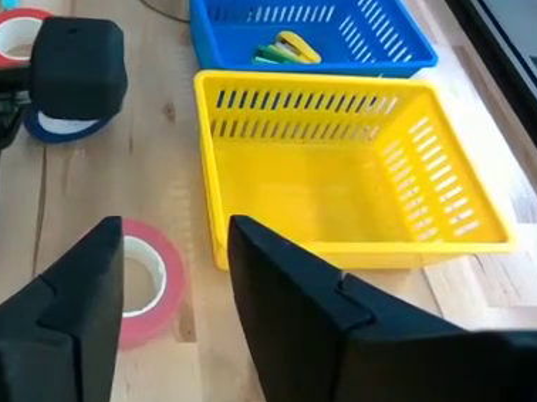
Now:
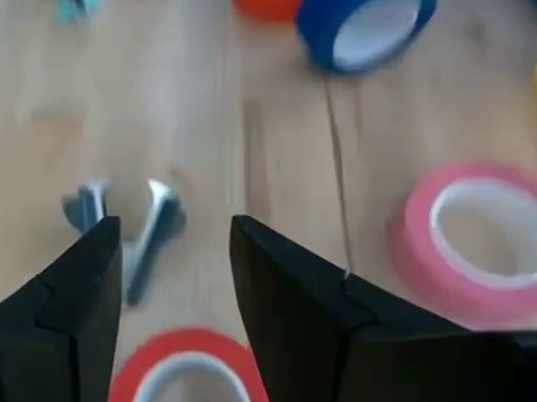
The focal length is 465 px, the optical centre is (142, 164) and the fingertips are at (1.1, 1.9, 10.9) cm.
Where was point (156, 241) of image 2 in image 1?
out of view
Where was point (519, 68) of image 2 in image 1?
[191, 145]
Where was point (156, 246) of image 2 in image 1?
out of view
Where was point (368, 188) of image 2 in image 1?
[59, 241]
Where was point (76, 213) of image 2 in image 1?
out of view
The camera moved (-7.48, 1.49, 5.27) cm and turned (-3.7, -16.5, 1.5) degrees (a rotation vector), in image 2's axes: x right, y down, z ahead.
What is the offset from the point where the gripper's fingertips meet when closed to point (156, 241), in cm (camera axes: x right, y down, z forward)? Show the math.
In image 1: out of view, so can't triangulate
Depth by eye ~ 20.2 cm
Right of the camera = (x - centre x) * depth / focal length = (156 - 142) * 20.2 / 465 = 0.6 cm
Down from the camera = (y - centre y) * depth / focal length = (241 - 164) * 20.2 / 465 = 3.3 cm
From the fingertips = (right, down, depth) - fingertips = (0.6, 3.3, 20.2) - (1.1, 1.9, 10.9) = (-0.5, 1.4, 9.3) cm
If I closed now, would that point be between the fingertips? no
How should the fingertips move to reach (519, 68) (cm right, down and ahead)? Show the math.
In image 1: (191, 145)
Lens distortion: small
Without the rotation = (191, 145) rotated by (3.7, 16.5, -1.5) degrees = (334, 109)
Shift in x = 334 - 519 = -185 px
Pixels from centre = 334 - 142 = 192 px
Depth = (focal length * move right - pixels from centre * move ahead) / shift = (465 * (-7.48) - 192 * 5.27) / (-185) = (-3478.2 - 1011.84) / (-185) = -4490.04 / (-185) = 24.3 cm
Right of the camera ~ 20.0 cm
Down from the camera ~ -5.0 cm
From the fingertips = (right, down, depth) - fingertips = (20.0, -5.0, 24.3) - (1.1, 1.9, 10.9) = (18.9, -6.9, 13.4) cm
If I closed now, would that point be between the fingertips? no
